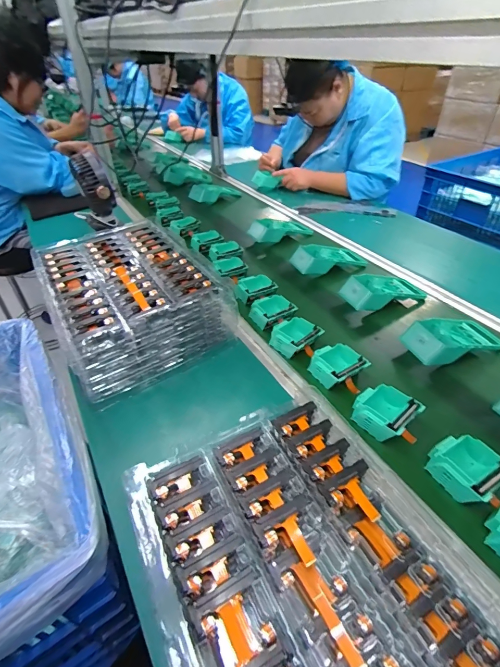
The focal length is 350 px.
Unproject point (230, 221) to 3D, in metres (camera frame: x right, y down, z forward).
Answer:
(-0.075, -0.434, 1.366)

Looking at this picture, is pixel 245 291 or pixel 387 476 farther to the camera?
pixel 245 291

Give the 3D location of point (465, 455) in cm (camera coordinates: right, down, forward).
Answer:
(29.2, 16.5, 48.0)

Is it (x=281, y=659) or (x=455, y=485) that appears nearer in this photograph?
(x=281, y=659)

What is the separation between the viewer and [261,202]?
132.0 cm

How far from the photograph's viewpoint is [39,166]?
1300 mm

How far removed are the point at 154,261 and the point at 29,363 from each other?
10.88 inches

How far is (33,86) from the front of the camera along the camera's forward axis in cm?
129.6

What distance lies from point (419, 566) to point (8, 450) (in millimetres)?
567

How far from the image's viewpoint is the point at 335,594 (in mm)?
341

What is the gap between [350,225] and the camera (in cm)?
118.0

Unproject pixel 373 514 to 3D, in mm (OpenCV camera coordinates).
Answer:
(133, 194, 380)

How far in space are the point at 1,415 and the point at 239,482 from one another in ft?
1.541

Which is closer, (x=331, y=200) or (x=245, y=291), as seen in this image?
(x=245, y=291)

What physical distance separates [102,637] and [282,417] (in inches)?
16.80

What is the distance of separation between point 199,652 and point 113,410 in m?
0.363

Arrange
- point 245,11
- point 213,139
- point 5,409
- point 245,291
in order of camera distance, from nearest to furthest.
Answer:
point 245,11
point 5,409
point 245,291
point 213,139

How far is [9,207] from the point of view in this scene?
1.303 metres

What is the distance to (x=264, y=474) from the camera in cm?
41.3

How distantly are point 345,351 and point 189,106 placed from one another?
2.169 m

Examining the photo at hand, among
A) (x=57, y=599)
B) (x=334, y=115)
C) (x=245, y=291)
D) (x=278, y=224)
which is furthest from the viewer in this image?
(x=334, y=115)

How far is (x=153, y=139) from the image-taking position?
2.053 meters

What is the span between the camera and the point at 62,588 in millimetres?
350
